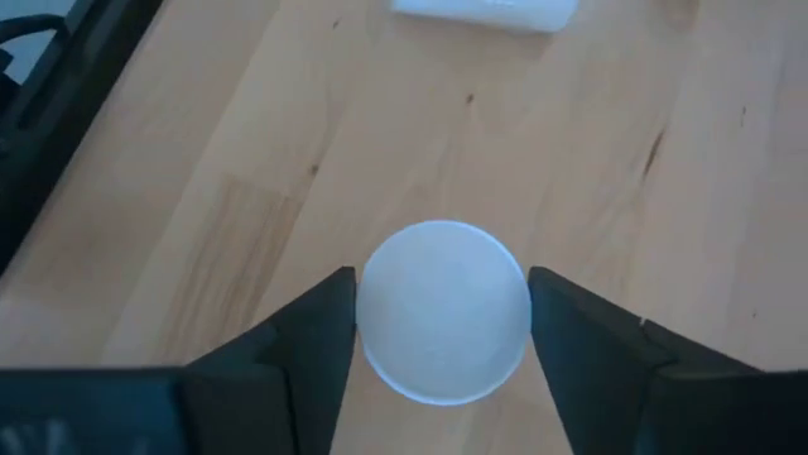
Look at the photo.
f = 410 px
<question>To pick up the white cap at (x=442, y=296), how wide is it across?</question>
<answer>about 4.1 centimetres</answer>
